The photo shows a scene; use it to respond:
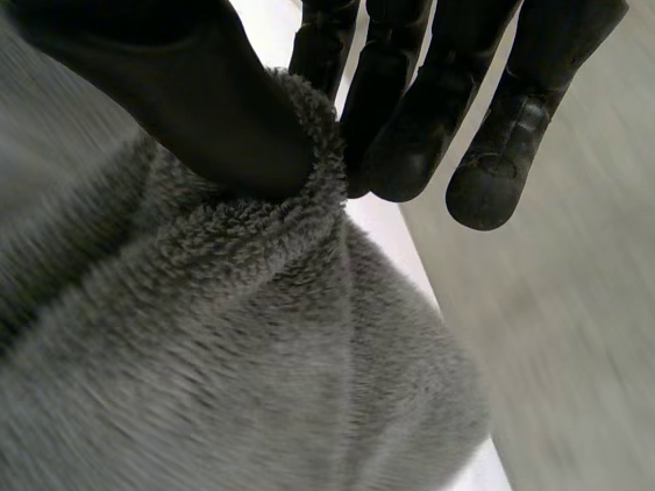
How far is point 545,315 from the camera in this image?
57.1 centimetres

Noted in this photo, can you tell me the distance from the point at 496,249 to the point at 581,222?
108 mm

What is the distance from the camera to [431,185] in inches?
26.52

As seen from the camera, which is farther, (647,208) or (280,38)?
(280,38)

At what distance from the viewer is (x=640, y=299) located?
519mm

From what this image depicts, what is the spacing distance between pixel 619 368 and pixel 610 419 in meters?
0.059

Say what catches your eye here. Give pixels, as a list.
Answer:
- grey towel [201,397]

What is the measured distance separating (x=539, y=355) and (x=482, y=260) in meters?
0.139

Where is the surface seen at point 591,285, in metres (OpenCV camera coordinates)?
(0.319, 0.049, 0.547)

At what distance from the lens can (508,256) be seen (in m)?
0.603

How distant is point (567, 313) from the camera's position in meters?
0.559

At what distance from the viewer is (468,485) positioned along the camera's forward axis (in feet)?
1.498

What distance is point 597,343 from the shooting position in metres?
0.537

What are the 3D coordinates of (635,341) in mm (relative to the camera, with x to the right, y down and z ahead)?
(352, 110, 517)

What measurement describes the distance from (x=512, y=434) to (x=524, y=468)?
0.129 ft

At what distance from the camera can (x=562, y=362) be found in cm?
55.5
